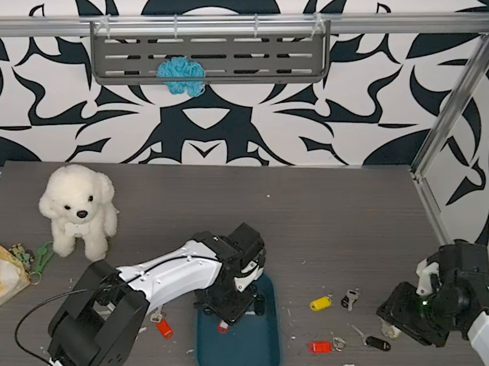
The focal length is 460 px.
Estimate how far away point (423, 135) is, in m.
1.185
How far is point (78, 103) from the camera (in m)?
1.112
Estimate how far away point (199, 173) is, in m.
1.246
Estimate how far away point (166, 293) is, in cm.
60.9
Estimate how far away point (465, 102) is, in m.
1.079
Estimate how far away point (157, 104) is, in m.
1.122
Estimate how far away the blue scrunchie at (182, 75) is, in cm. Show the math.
Edge pixels: (159, 75), (206, 75)
Physical size ≈ 9.6 cm
Apparent size = 206 − 159 = 47 px
Depth = focal length × physical size / apparent size = 460 × 9.6 / 47 = 94.0 cm
